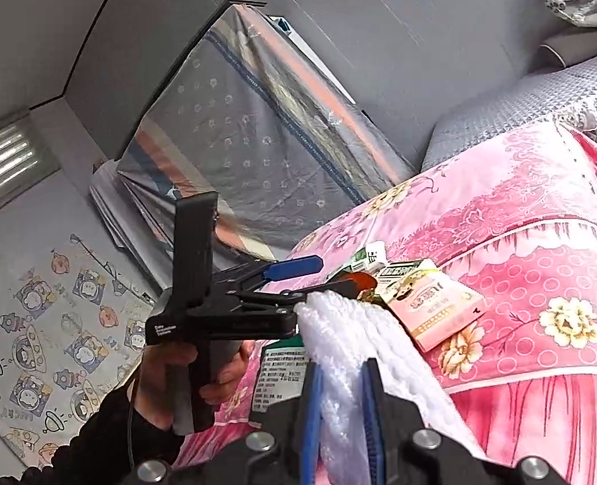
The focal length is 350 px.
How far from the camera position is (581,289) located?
20.8 centimetres

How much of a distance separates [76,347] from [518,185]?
2.73 m

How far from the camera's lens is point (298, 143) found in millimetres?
1733

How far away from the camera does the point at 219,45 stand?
1.59 meters

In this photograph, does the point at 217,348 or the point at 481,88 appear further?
the point at 481,88

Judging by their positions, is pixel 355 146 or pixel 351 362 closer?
pixel 351 362

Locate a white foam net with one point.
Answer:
[377, 351]

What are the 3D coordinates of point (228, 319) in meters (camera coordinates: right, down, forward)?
(-0.048, 0.051, 0.234)

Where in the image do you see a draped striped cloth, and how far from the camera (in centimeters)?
[247, 149], 186.1 centimeters

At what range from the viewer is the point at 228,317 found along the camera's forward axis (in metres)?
0.23

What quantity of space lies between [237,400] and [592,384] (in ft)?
1.43

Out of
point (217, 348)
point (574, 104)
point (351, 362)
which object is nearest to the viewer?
point (351, 362)

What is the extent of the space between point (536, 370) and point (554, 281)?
0.09m

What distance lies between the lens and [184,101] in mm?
1847

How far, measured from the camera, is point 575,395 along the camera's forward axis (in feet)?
0.48

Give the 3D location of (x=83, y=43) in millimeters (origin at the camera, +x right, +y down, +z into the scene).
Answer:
(-2062, -1918, 2476)

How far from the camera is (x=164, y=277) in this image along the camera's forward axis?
276.5 centimetres

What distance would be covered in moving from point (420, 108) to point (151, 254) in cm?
222.2

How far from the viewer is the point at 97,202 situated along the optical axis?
8.854 ft
